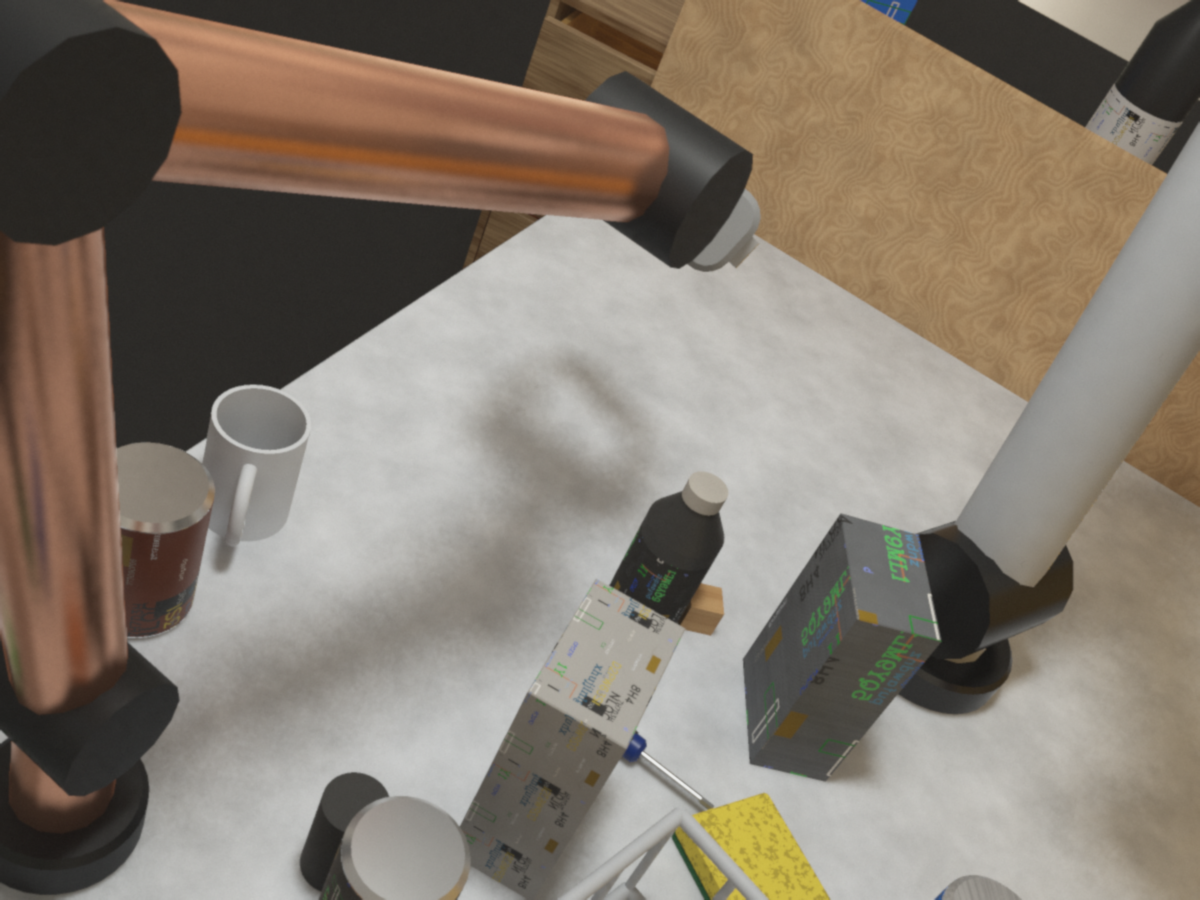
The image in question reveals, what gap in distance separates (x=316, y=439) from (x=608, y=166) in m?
0.494

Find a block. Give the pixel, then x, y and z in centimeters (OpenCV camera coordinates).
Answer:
[703, 610], at (7.8, 12.1, 97.0)

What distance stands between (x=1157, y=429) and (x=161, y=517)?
40.46 inches

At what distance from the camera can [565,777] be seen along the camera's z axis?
27.72 inches

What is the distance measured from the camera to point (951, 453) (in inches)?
50.32

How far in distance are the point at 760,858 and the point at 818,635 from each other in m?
0.149

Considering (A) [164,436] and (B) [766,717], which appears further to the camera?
(A) [164,436]

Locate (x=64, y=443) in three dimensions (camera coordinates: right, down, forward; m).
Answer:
(-0.192, -0.002, 0.461)

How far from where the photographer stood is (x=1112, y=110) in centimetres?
147.3

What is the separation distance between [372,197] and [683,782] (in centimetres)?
51.5

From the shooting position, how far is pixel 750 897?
71.9cm

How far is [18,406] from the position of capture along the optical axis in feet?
1.442

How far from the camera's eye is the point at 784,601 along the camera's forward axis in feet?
3.056

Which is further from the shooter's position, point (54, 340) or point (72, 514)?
point (72, 514)

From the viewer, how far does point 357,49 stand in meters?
2.759

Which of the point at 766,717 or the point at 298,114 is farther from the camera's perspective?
the point at 766,717

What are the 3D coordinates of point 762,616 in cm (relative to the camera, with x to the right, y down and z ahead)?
(13.0, 13.3, 102.4)

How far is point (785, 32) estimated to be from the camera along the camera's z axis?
1.332m
